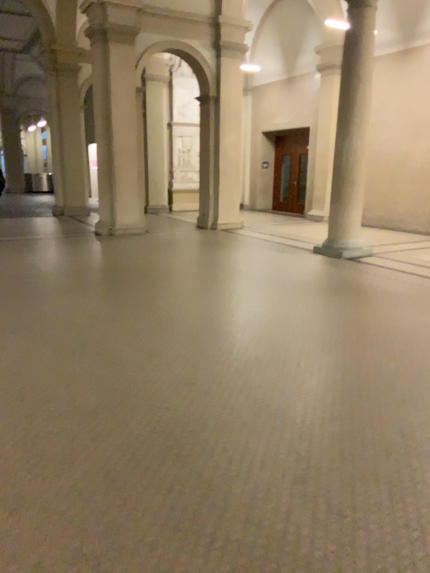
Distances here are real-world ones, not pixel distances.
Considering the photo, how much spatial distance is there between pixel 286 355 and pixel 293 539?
195 centimetres

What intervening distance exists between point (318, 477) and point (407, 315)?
3.02 metres

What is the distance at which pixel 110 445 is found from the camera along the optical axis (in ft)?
8.43

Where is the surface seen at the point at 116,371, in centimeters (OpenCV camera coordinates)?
(-72, 68, 348)

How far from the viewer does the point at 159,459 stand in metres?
2.45

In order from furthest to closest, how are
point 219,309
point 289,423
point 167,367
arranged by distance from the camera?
point 219,309 → point 167,367 → point 289,423

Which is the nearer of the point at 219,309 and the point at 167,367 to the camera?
the point at 167,367

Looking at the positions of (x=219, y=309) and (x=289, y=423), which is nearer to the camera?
(x=289, y=423)

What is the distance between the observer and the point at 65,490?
2.19m

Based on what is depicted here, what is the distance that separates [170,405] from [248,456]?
0.72m

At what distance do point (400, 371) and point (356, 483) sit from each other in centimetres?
148

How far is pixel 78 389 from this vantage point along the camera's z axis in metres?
3.20

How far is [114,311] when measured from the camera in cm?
487

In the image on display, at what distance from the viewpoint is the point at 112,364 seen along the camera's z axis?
11.8 feet

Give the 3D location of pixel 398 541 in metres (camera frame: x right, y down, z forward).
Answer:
(0.75, 1.07, 1.92)

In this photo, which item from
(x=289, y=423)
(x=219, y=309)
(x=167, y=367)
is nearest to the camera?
(x=289, y=423)

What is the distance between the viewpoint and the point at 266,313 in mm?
4867

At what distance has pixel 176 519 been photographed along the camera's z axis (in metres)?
2.04

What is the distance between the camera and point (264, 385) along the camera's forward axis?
3.30m

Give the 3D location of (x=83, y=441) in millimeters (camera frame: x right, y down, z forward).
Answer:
(-727, 891, 2605)

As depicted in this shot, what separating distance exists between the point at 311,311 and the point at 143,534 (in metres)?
3.37

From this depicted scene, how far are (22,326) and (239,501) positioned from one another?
3015mm
